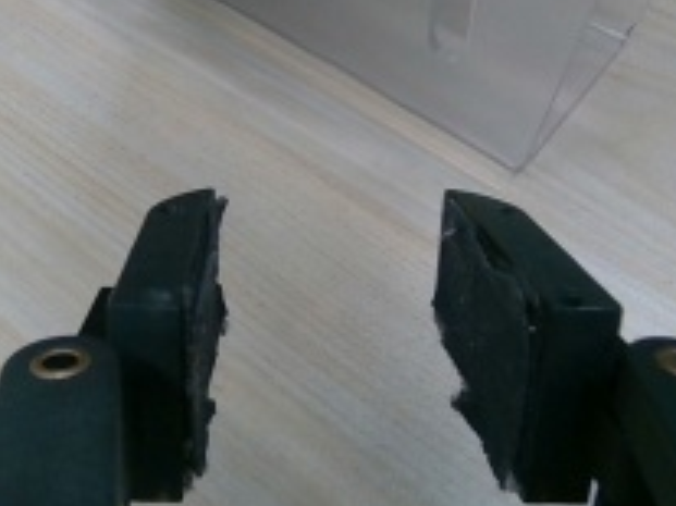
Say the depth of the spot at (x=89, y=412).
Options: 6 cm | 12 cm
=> 6 cm
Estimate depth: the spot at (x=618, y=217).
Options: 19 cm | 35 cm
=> 19 cm
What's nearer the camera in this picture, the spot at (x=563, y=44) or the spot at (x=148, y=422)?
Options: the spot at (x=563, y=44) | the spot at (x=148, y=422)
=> the spot at (x=148, y=422)
